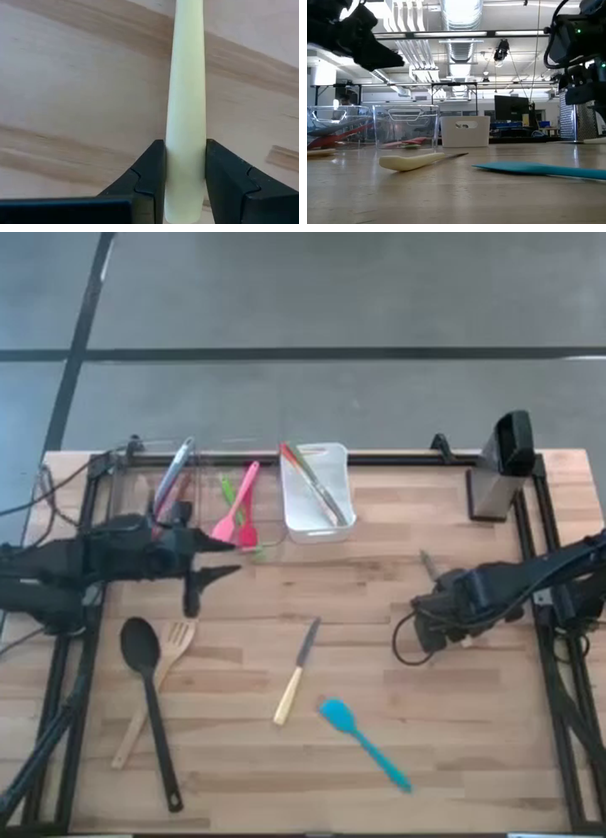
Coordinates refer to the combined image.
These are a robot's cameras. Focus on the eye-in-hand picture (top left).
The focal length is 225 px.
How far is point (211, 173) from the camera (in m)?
0.09
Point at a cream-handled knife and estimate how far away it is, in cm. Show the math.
Pixel: (185, 109)
Opposite edges: (168, 108), (205, 108)
Size in the image = 205 - 168 = 37 px
True size ~ 1.6 cm
Depth = focal length * true size / size in the image = 225 * 1.6 / 37 = 9.7 cm
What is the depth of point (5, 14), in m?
0.10
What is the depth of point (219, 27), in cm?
10.6
